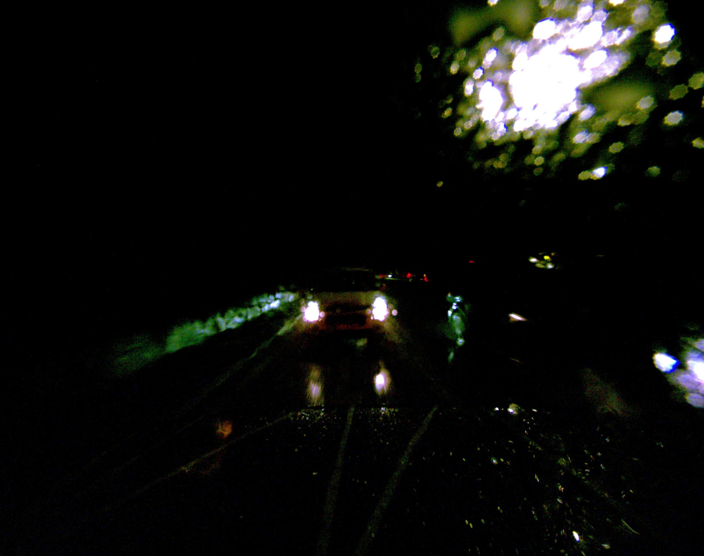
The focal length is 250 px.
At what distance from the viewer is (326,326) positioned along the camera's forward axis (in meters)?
5.04

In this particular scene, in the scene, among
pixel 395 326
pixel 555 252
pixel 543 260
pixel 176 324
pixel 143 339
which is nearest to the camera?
pixel 143 339

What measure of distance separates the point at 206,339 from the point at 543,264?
286ft

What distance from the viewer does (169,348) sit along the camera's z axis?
4.01 m

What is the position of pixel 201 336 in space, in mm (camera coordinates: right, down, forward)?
(-3019, 1098, 4898)

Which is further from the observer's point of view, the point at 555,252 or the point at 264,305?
the point at 555,252

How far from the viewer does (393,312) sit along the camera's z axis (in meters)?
10.5

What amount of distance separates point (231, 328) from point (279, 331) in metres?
1.36

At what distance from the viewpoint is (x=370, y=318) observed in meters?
5.61

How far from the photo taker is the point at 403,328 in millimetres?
7441

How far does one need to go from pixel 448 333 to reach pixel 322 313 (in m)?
2.82

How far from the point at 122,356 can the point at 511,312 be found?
16.3ft

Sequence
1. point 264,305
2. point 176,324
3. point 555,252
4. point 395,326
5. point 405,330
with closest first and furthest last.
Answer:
point 176,324 → point 405,330 → point 395,326 → point 264,305 → point 555,252

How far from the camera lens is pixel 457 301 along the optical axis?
5.03 meters

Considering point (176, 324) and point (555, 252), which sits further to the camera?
point (555, 252)

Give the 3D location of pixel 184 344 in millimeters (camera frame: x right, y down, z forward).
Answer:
(-2973, 1116, 4362)

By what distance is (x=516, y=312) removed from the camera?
3.17m

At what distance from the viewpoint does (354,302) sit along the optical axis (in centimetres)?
537

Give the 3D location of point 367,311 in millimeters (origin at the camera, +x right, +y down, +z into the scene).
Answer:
(289, 628, 5111)

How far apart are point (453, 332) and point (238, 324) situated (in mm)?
5298

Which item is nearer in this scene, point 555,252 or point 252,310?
point 252,310

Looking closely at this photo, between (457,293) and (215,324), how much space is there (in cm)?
519

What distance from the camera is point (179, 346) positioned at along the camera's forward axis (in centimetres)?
426
